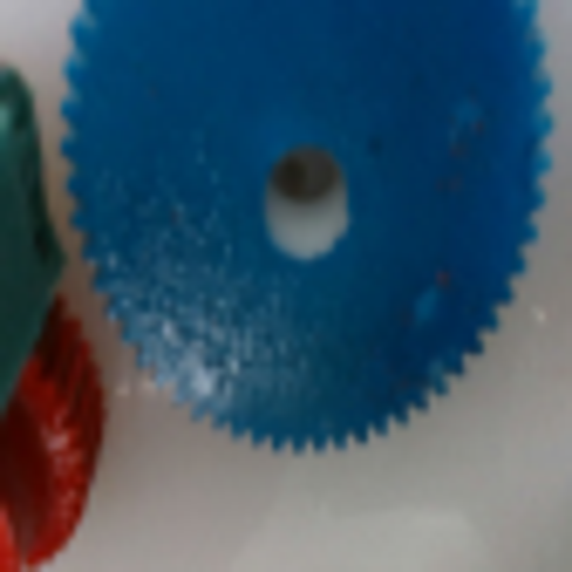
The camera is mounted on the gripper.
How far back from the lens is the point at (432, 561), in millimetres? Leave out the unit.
351
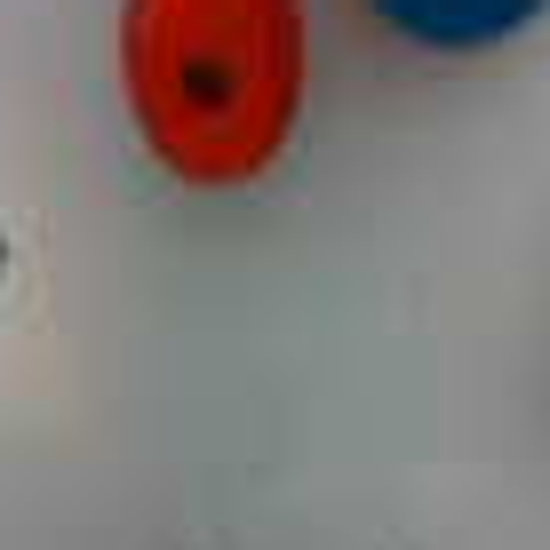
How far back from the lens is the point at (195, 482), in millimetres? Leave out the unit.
353
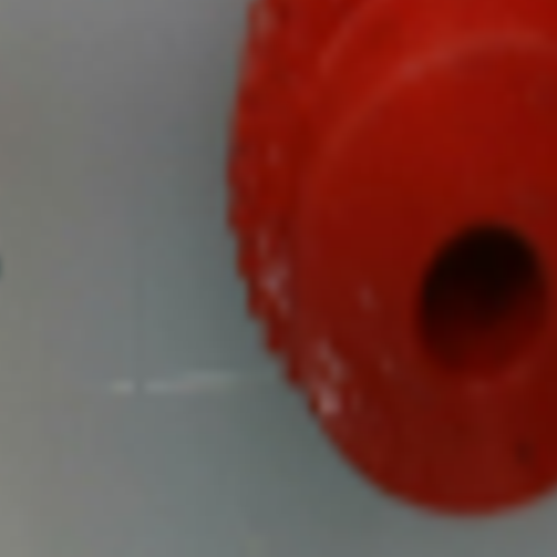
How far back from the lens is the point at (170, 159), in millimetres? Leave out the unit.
342
